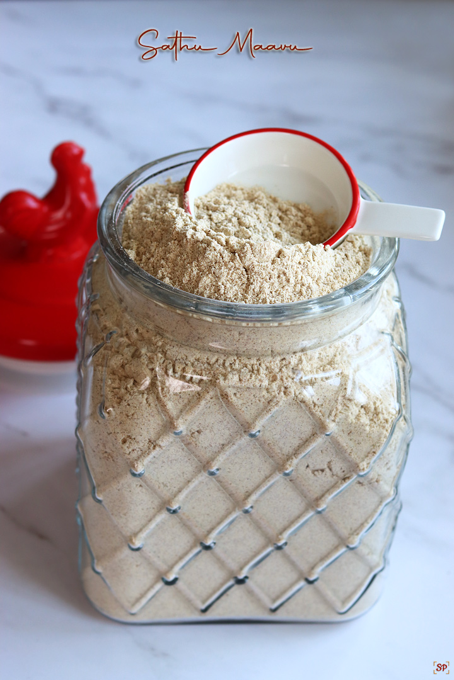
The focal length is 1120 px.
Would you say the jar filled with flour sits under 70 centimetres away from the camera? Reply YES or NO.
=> YES
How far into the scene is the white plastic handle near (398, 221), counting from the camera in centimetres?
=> 45.8
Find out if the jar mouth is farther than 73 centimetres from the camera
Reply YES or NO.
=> NO
